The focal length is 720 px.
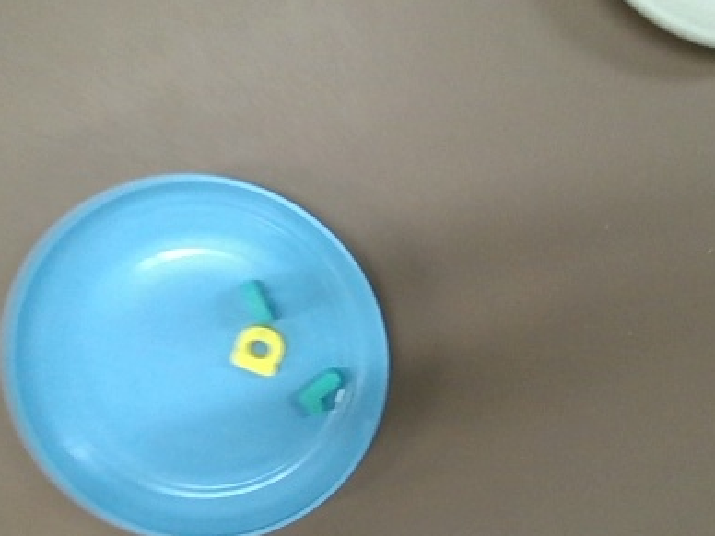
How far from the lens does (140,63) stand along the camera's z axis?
14.02 inches

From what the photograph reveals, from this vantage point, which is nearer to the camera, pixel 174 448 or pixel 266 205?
pixel 266 205

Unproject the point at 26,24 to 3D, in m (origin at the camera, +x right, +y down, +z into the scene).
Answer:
(-0.164, -0.121, 0.349)

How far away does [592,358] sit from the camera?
1.304ft

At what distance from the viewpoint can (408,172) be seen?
37.5cm

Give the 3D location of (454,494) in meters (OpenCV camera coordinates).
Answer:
(0.055, 0.129, 0.404)

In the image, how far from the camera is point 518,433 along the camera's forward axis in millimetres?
401

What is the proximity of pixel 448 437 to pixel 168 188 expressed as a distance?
20.2 cm

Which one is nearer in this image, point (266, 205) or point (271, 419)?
point (266, 205)

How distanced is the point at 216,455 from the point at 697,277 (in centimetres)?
27.5

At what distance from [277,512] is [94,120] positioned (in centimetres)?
22.8

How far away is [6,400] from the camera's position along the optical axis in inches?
14.84

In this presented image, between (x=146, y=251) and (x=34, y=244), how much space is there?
0.204 ft

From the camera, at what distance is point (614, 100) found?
37.8cm

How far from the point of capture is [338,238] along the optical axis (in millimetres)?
377

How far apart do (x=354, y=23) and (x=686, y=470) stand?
0.304m

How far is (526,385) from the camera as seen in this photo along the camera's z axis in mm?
397

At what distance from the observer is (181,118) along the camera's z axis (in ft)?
1.186

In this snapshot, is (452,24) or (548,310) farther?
(548,310)

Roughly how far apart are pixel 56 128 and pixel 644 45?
297 millimetres

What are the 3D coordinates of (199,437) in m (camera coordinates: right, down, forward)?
(-0.087, 0.093, 0.382)
